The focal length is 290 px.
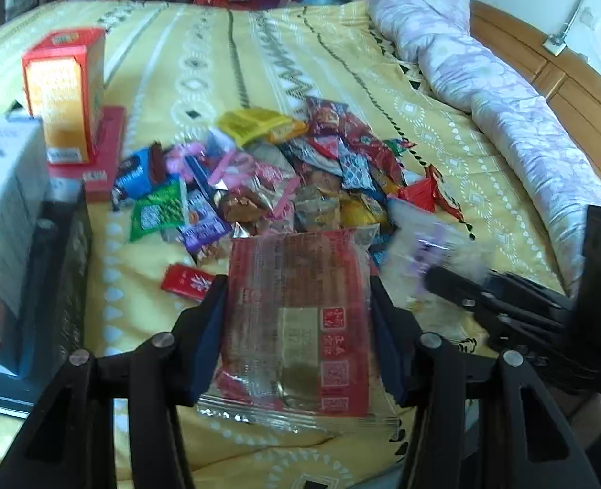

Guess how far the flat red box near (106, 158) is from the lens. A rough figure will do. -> The z-distance from the camera to the flat red box near (106, 158) is 26 centimeters.
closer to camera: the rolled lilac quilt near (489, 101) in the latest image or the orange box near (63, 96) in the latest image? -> Between the orange box near (63, 96) in the latest image and the rolled lilac quilt near (489, 101) in the latest image, the nearer to the camera turns out to be the orange box.
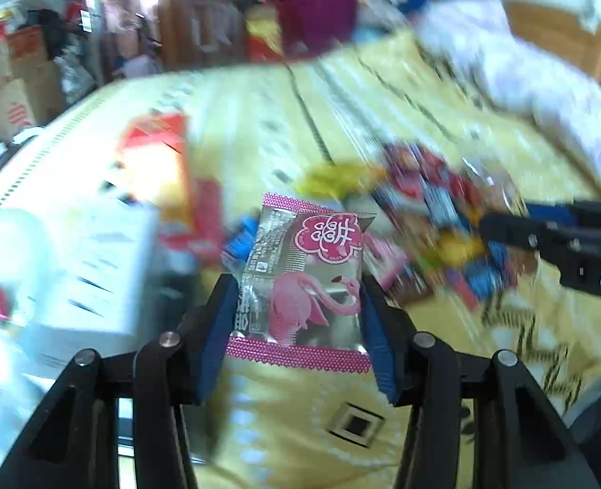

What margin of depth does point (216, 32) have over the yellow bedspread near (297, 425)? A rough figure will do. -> The additional distance from the camera to point (216, 32), beyond the yellow bedspread near (297, 425), is 125 centimeters.
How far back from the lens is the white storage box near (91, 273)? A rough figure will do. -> The depth of the white storage box near (91, 273) is 16 centimeters.
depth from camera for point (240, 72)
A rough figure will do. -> Relative to the camera, point (240, 72) sits at a depth of 96 centimeters.
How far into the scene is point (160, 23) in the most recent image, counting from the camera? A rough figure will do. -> The depth of point (160, 23) in the most recent image is 139 centimeters.
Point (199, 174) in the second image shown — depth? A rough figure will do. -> Point (199, 174) in the second image shown lies at roughly 48 centimeters from the camera.
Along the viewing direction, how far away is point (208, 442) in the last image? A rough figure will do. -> Looking through the camera, point (208, 442) in the last image is about 20 centimeters away.
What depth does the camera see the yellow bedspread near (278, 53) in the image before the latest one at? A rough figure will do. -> Relative to the camera, the yellow bedspread near (278, 53) in the image before the latest one sits at a depth of 65 centimeters.
